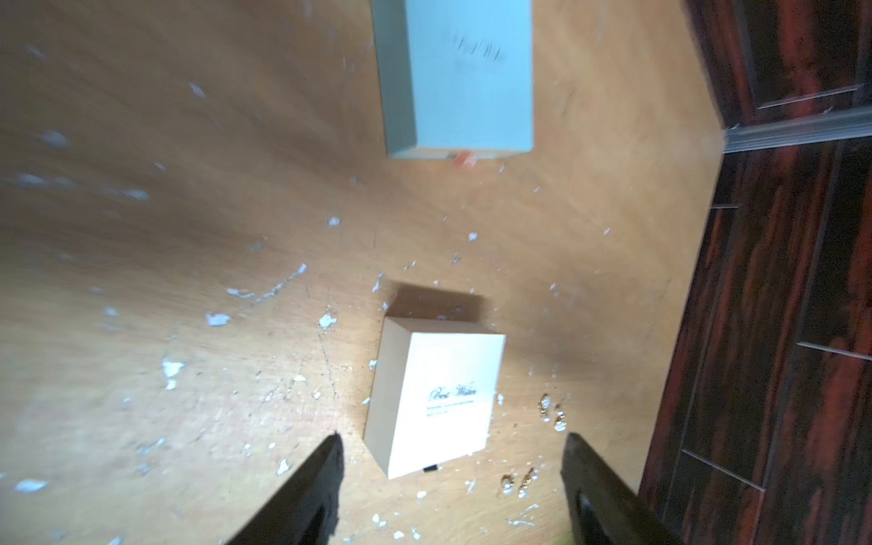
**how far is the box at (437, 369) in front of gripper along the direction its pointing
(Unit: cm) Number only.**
8.0

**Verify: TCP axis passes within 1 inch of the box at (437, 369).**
No

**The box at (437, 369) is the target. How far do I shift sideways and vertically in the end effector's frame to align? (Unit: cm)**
left: 0.3, then down: 4.6

